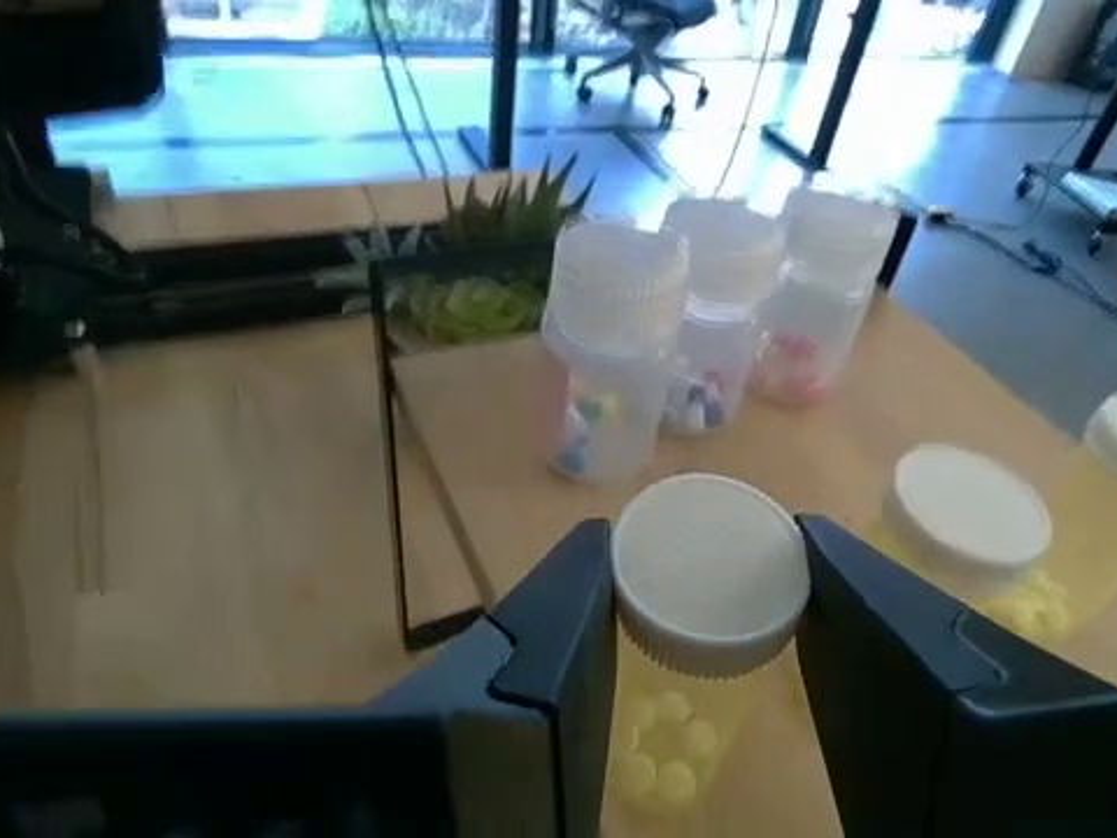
Q: How wide does the hand have to open to take the white cap, in inches? Number only.
A: 1
Q: How far away from the viewer does the yellow medicine bottle sit, in inches? Number only.
A: 3
Q: Where along the depth axis is the white cap, counting from the camera, in inches? Number only.
A: 4
